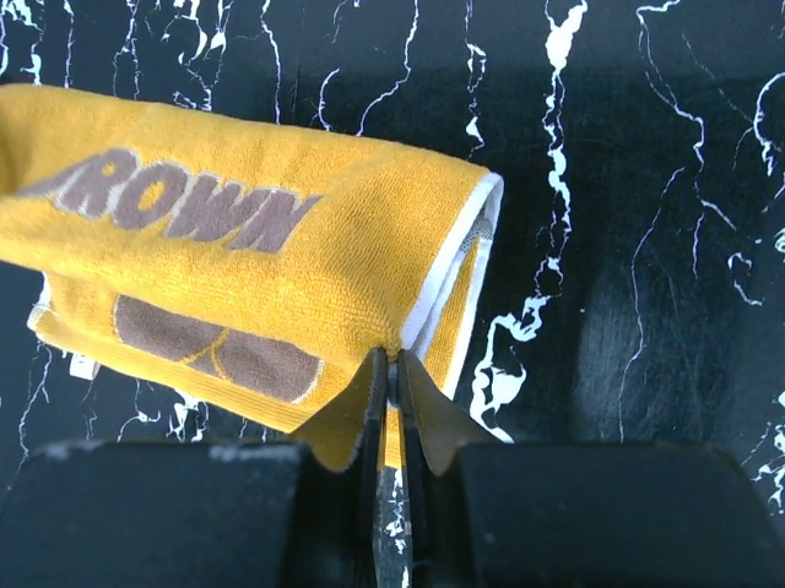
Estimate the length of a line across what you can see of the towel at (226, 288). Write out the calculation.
True size ~ 13.0 cm
Edges: (208, 401), (254, 122)
Apparent size = sqrt((254 - 208)**2 + (401 - 122)**2) = 283 px
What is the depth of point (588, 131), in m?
0.21
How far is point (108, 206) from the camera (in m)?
0.20
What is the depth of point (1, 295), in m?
0.30
